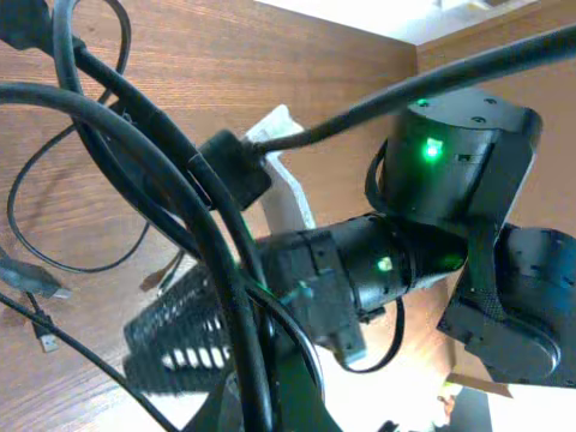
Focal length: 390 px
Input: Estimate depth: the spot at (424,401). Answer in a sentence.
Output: The spot at (424,401) sits 0.859m from the camera.
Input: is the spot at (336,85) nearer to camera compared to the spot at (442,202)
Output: No.
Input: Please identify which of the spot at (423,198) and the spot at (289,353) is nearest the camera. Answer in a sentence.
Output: Depth-wise, of the spot at (423,198) and the spot at (289,353), the nearer is the spot at (289,353).
